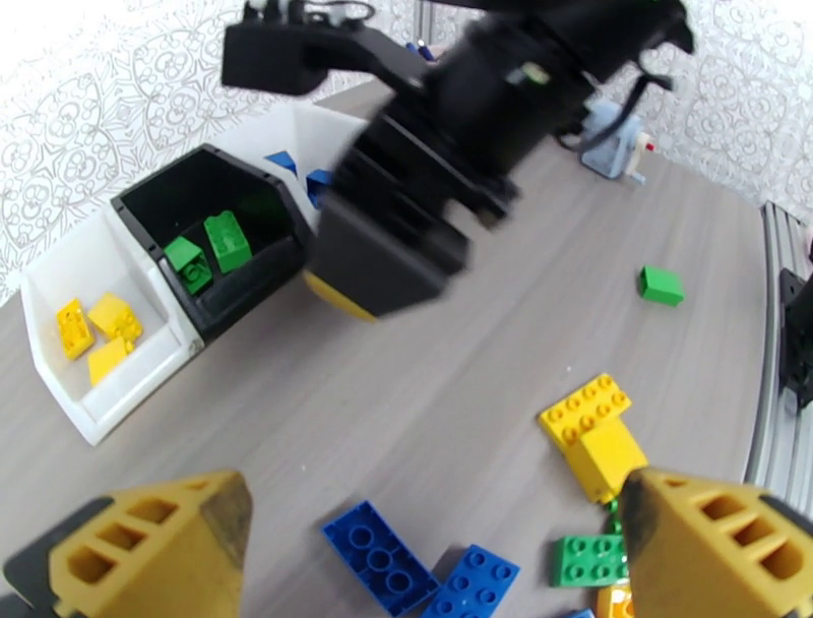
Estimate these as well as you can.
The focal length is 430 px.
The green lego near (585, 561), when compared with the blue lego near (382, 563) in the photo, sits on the right.
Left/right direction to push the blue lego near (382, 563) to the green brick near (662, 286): right.
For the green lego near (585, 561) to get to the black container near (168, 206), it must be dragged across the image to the left.
